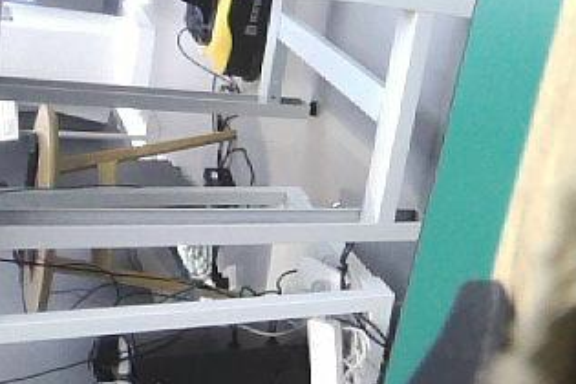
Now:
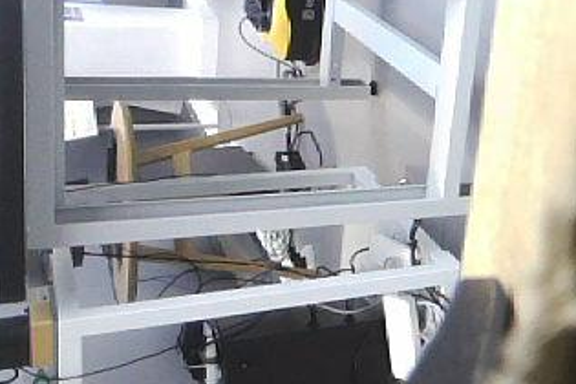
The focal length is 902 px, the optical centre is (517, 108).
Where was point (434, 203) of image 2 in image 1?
[368, 228]
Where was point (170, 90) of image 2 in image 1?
[99, 97]
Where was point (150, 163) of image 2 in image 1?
[73, 171]
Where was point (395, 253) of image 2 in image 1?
[324, 276]
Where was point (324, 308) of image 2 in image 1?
[246, 328]
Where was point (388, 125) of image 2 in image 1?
[326, 147]
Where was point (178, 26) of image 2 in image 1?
[112, 33]
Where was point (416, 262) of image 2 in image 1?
[345, 286]
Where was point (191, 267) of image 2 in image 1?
[109, 281]
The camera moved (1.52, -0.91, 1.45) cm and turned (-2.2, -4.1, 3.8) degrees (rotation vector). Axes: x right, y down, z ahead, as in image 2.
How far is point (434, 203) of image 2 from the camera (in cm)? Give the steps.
Same point in image 1: (368, 228)
Lens distortion: small
Corrected for the turn = (368, 228) rotated by (2.2, 4.1, -3.8) degrees = (441, 199)
Parallax in x = 441 - 434 = 7 px, too small to triangulate
Depth ≈ 228.0 cm
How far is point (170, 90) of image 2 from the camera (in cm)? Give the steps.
Same point in image 1: (99, 97)
Lens distortion: small
Corrected for the turn = (99, 97) rotated by (2.2, 4.1, -3.8) degrees = (174, 88)
Parallax in x = 174 - 170 = 4 px, too small to triangulate
Depth ≈ 305.2 cm
